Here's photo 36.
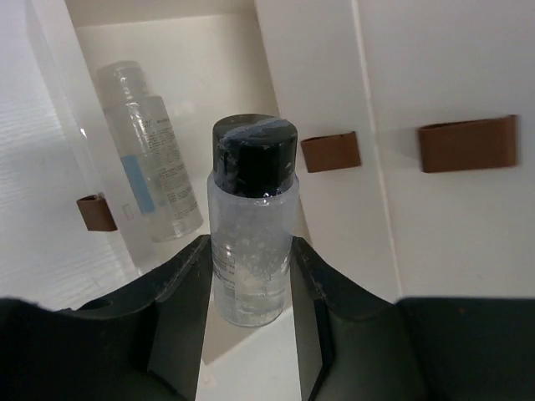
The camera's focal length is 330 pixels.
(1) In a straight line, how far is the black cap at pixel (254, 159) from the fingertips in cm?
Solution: 5.7
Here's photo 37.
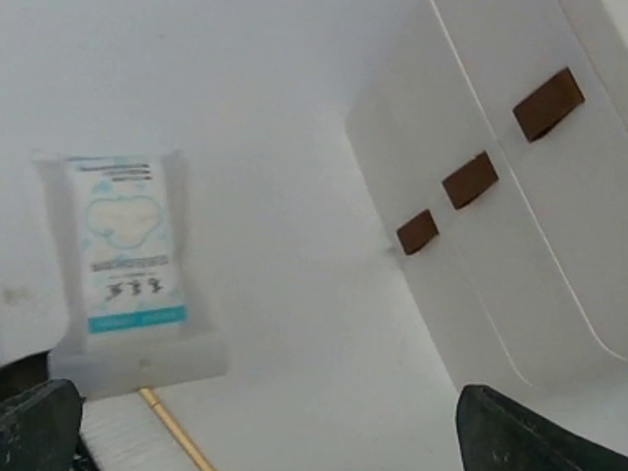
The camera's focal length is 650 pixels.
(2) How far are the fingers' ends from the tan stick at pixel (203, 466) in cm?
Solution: 28.0
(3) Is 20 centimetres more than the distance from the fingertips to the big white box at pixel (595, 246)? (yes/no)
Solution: No.
